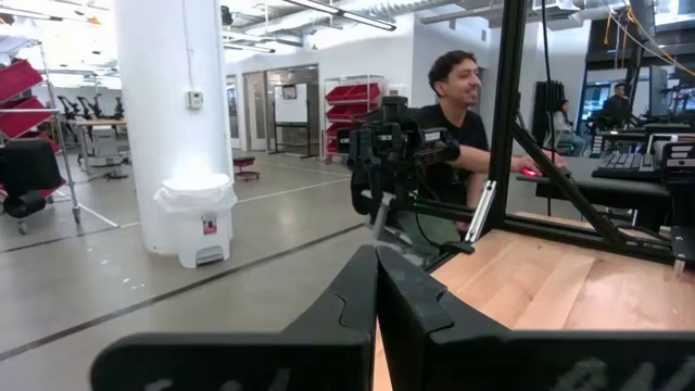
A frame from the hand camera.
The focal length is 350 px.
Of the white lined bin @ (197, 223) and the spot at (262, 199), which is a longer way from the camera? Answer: The spot at (262, 199)
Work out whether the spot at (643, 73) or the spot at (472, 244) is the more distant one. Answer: The spot at (643, 73)
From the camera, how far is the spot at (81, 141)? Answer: 16.1 ft
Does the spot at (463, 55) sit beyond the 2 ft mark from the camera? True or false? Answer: True
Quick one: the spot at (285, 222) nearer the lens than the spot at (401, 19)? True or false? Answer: True
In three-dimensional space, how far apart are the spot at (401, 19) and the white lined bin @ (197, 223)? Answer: 14.5 ft
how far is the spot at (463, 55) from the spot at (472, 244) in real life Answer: 2.6 ft
